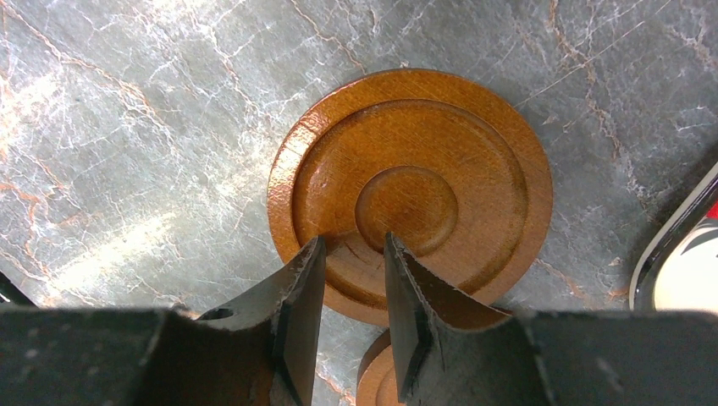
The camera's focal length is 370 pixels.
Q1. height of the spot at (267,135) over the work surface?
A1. about 0 centimeters

